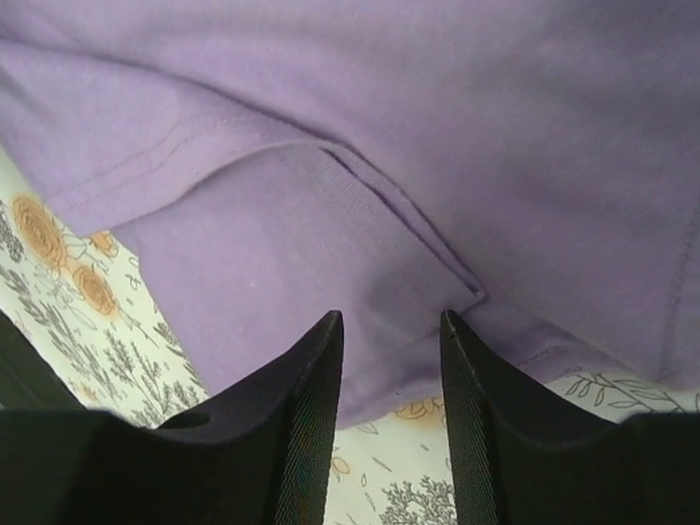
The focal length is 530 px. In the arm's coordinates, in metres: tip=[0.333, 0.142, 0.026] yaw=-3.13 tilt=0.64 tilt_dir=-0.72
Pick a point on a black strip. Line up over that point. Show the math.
Black strip: at (2, 356)
Going straight down, the gripper lands at: (400, 312)
Error right in the image ≈ -0.329 m
Error up in the image ≈ -0.148 m
Image right, in the arm's axes = (cos(yaw), sin(yaw)) = (cos(-3.13), sin(-3.13)) = (-1.000, -0.012)
Image up, in the arm's axes = (-sin(yaw), cos(yaw)) = (0.012, -1.000)
Move = error right * image right + error up * image up = -0.329 * (-1.000, -0.012) + (-0.148) * (0.012, -1.000) = (0.327, 0.152) m
Target = tip + move = (0.333, 0.142) + (0.327, 0.152) = (0.660, 0.294) m
Length of the move = sqrt(0.327^2 + 0.152^2) = 0.361 m
Lined up to begin with (within 0.02 m)? 0.361 >= 0.02, so no
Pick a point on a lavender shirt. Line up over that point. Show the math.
Lavender shirt: at (548, 133)
Going straight down, the gripper lands at: (400, 312)
Error right in the image ≈ 0.036 m
Error up in the image ≈ 0.056 m
Image right, in the arm's axes = (cos(yaw), sin(yaw)) = (cos(-3.13), sin(-3.13)) = (-1.000, -0.012)
Image up, in the arm's axes = (-sin(yaw), cos(yaw)) = (0.012, -1.000)
Move = error right * image right + error up * image up = 0.036 * (-1.000, -0.012) + 0.056 * (0.012, -1.000) = (-0.035, -0.056) m
Target = tip + move = (0.333, 0.142) + (-0.035, -0.056) = (0.298, 0.086) m
Length of the move = sqrt((-0.035)^2 + (-0.056)^2) = 0.066 m
Lined up to begin with (within 0.02 m)? 0.066 >= 0.02, so no
